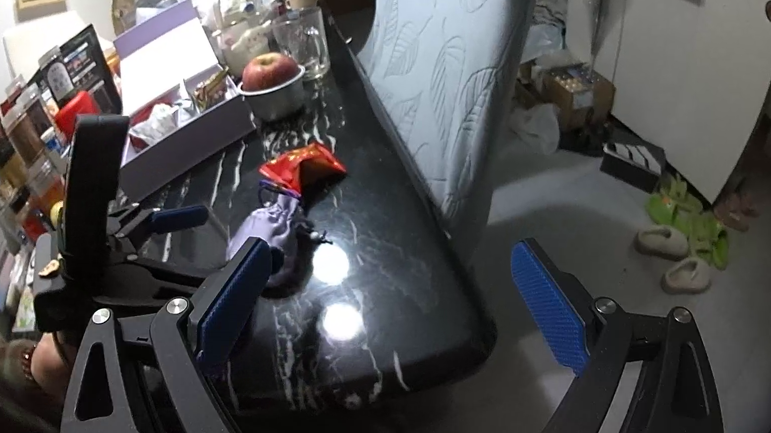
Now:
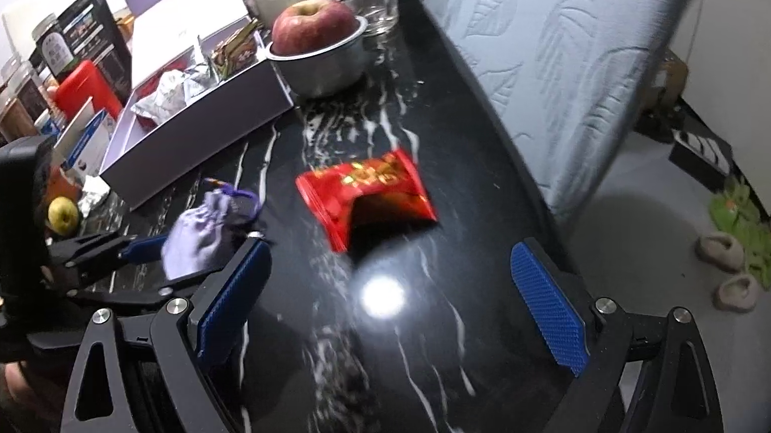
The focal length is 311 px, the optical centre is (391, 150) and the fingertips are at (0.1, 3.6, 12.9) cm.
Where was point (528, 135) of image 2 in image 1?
[428, 144]
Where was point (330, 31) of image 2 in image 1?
[281, 75]
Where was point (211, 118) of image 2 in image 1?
[197, 137]
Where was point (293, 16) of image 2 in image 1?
[256, 65]
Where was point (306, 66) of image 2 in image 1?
[265, 100]
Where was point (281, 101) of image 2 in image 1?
[247, 124]
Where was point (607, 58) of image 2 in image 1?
[472, 79]
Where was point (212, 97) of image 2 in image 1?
[199, 121]
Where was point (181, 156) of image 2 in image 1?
[173, 164]
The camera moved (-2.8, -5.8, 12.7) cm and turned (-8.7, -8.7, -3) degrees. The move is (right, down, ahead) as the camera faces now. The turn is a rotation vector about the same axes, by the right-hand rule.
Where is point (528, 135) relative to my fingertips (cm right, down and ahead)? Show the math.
Match in image 1: (428, 144)
Lens distortion: too large to triangulate
Depth by eye ~ 33.7 cm
Right of the camera ~ 16.1 cm
Down from the camera ~ -1.7 cm
Offset = (right, down, depth) - fingertips = (16.1, -1.7, 33.7) - (0.1, 3.6, 12.9) = (16.0, -5.3, 20.8) cm
Between the fingers? no
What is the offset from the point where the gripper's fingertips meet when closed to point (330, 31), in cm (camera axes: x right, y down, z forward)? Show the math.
Match in image 1: (281, 75)
Lens distortion: small
With the camera's turn undone = (281, 75) rotated by (8.7, 8.7, 3) degrees = (333, 22)
Disparity in y = 22 - 31 = -9 px, too small to triangulate
Depth by eye ~ 23.6 cm
Right of the camera ~ -4.9 cm
Down from the camera ~ -9.7 cm
Offset = (right, down, depth) - fingertips = (-4.9, -9.7, 23.6) - (0.1, 3.6, 12.9) = (-5.0, -13.3, 10.7) cm
Between the fingers? no
